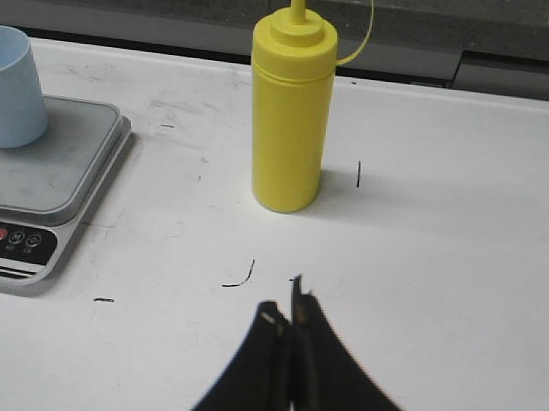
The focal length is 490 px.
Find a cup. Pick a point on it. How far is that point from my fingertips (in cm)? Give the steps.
Where the fingertips would meet: pixel (292, 337), depth ≈ 11.7 cm
Cup: pixel (2, 84), depth ≈ 38.6 cm
Ahead = object depth - fingertip depth = 38.6 - 11.7 = 26.9 cm
Right of the fingertips ≈ -21.8 cm
Down from the fingertips ≈ -12.3 cm
Distance = √(ahead² + right² + down²) = √(26.9² + (-21.8)² + (-12.3)²) = 36.7 cm
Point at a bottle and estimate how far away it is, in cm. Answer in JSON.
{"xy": [292, 109], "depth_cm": 36.4}
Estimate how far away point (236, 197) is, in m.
0.466
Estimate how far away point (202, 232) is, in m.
0.436
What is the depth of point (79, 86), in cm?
56.7
